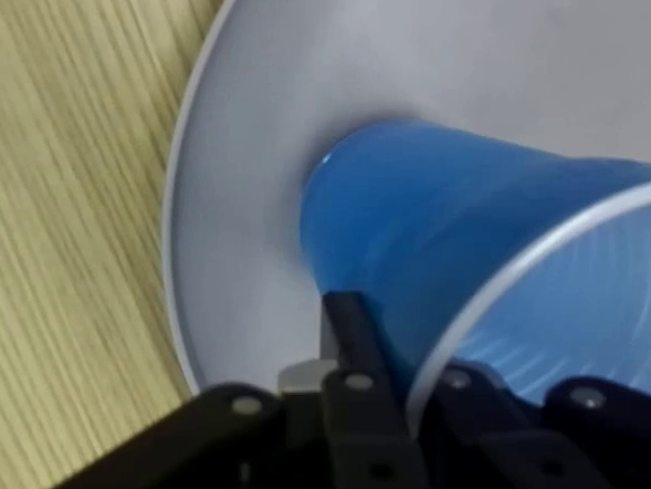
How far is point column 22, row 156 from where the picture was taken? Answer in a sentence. Relative to the camera, point column 22, row 156 sits at a depth of 21.8 cm.
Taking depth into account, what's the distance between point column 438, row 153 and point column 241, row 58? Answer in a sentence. The estimated distance from point column 241, row 58 to point column 438, row 153 is 6.3 cm.
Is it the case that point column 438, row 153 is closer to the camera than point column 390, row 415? no
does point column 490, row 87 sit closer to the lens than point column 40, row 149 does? no
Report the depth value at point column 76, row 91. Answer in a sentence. The distance from the camera to point column 76, row 91 comes out to 21.8 cm.
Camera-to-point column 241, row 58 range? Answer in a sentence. The depth of point column 241, row 58 is 22.0 cm.
